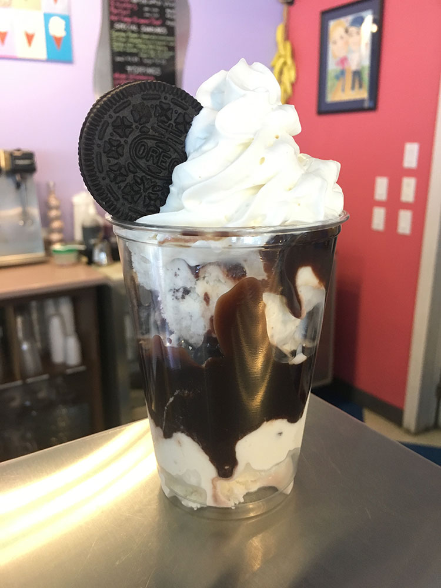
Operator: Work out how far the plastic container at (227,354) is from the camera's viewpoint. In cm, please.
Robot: 22
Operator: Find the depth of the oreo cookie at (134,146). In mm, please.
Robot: 233
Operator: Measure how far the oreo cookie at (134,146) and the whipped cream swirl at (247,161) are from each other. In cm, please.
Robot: 4
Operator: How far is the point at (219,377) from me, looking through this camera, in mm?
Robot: 223
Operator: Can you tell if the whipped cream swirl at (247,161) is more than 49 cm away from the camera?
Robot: Nope
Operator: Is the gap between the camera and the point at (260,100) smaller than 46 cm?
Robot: Yep
